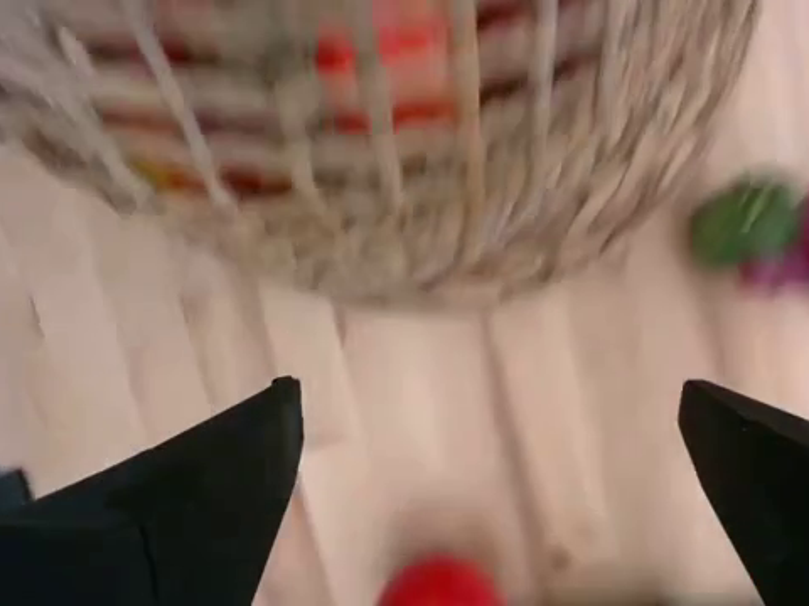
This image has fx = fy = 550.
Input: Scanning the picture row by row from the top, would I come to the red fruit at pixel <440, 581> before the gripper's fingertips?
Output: No.
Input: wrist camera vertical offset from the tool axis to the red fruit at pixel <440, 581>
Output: Down: 8.3 in.
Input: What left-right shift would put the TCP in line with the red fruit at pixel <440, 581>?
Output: Left: 0.6 in.
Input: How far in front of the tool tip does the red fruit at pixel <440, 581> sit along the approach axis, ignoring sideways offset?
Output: 5.8 in.
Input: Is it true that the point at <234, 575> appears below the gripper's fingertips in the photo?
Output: Yes.
